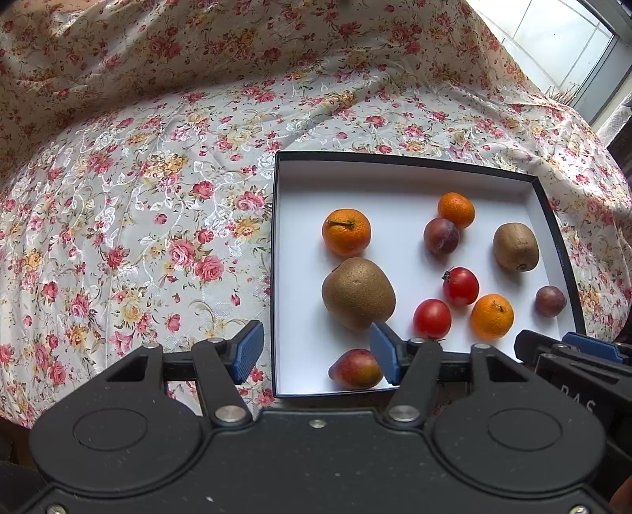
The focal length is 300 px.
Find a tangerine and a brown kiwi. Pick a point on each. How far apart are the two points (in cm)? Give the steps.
Tangerine: pixel (345, 227), depth ~ 24.8 cm
Brown kiwi: pixel (358, 293), depth ~ 21.4 cm
Difference in the image plane ~ 5.2 cm
Depth difference = 24.8 - 21.4 = 3.4 cm
Distance = sqrt(difference in the image plane**2 + depth difference**2) = sqrt(5.2**2 + 3.4**2) = 6.2 cm
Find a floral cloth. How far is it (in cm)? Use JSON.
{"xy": [137, 197], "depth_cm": 28.4}
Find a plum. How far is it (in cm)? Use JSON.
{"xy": [439, 233], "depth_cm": 25.9}
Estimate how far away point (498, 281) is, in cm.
27.5
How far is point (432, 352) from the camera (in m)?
0.09
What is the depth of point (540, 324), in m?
0.26
